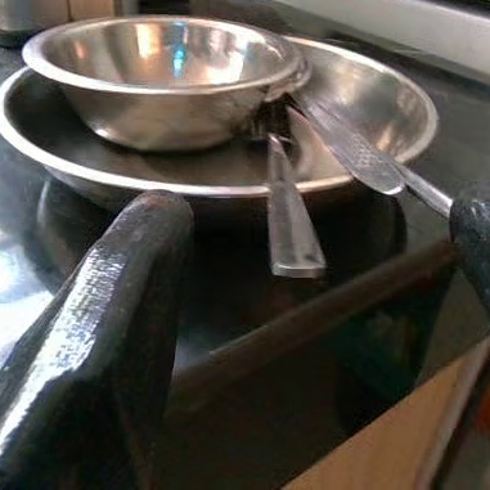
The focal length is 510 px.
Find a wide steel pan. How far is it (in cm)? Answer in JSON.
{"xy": [374, 103], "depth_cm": 24.5}
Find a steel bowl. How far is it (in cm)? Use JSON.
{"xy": [161, 71], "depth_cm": 25.6}
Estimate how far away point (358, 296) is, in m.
0.163
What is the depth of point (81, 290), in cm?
6.6
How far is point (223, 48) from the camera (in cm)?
25.9
